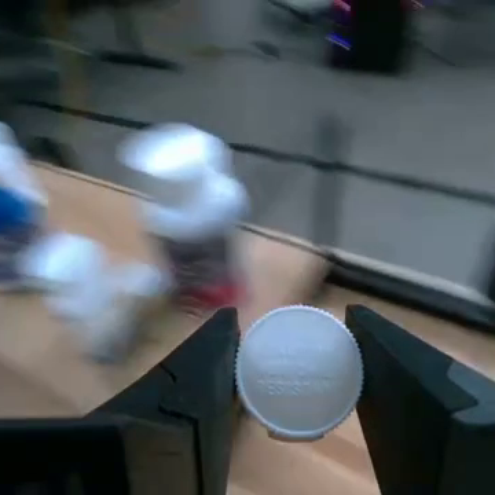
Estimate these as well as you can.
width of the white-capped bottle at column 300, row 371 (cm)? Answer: About 2.6 cm across.
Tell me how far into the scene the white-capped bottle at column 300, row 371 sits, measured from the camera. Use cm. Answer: It's roughly 9.0 cm from the lens.
